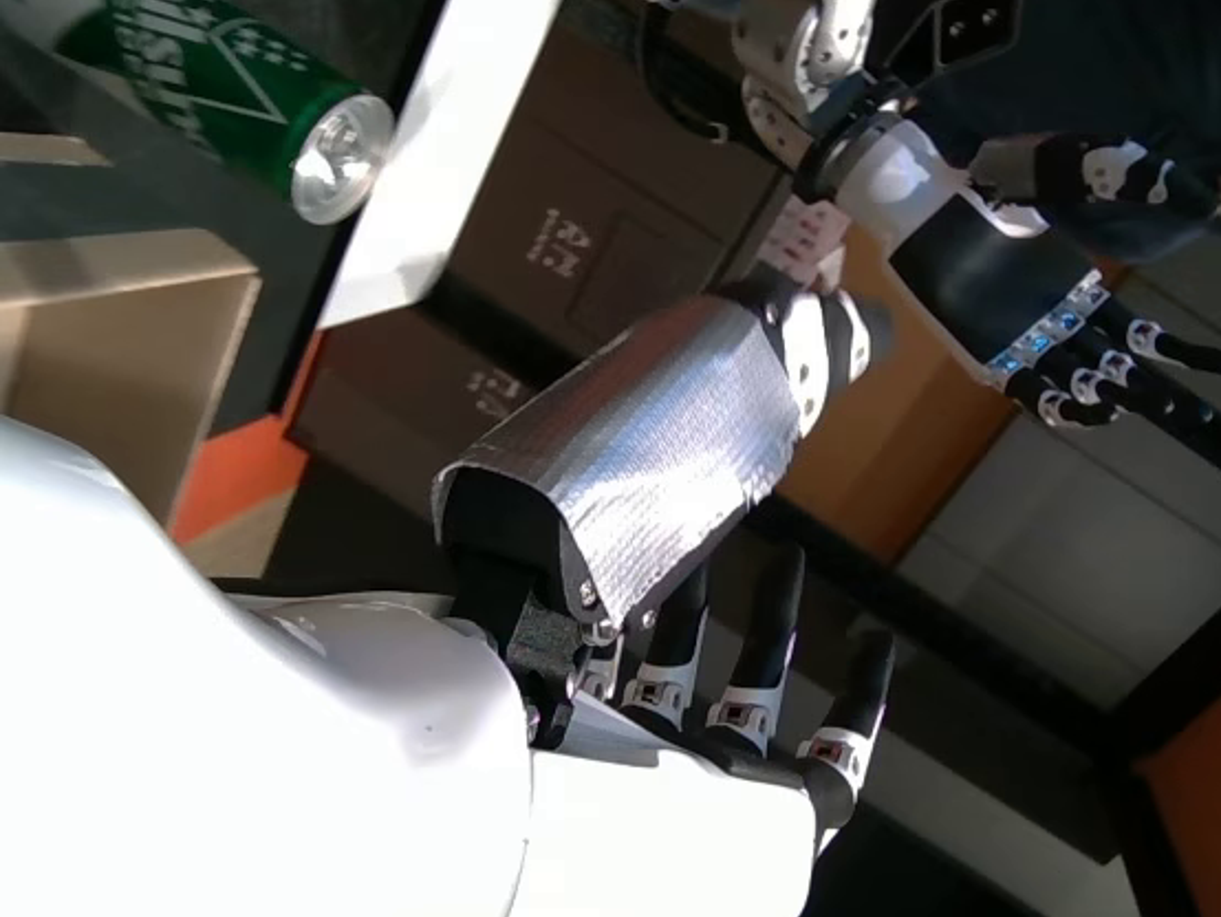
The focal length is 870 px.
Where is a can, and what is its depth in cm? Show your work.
Position in the image: (179, 54)
Edge pixels: (157, 118), (229, 5)
Size in pixels = sqrt((229 - 157)^2 + (118 - 5)^2) = 134 px
True size: about 4.7 cm
Depth = focal length * true size / size in pixels = 870 * 4.7 / 134 = 30.5 cm
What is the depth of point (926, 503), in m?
2.46
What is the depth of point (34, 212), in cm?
34.4
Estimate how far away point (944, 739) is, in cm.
249.1
